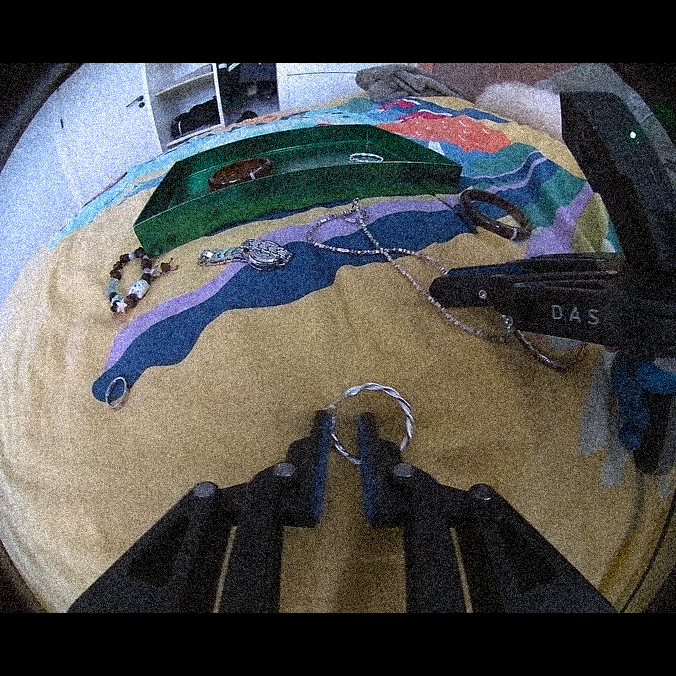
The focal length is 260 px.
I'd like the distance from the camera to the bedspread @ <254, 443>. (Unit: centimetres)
Roughly 9.7 cm.
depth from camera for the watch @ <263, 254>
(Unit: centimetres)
Roughly 14.9 cm.
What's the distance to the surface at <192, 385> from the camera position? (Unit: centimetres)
Depth: 11.1 cm.
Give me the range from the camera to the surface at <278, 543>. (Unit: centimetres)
Close to 5.1 cm.
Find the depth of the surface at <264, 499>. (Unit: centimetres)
6.1 cm, roughly.
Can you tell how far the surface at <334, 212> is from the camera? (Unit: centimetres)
I'd estimate 18.4 cm.
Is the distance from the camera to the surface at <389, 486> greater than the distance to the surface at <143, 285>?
No
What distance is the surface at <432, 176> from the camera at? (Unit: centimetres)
I'd estimate 19.4 cm.
